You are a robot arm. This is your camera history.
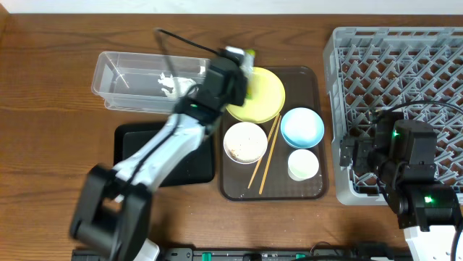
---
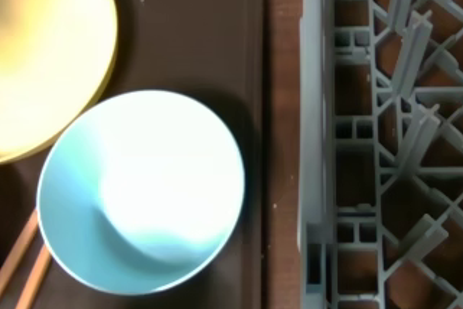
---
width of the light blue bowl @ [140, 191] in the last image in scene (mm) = 117
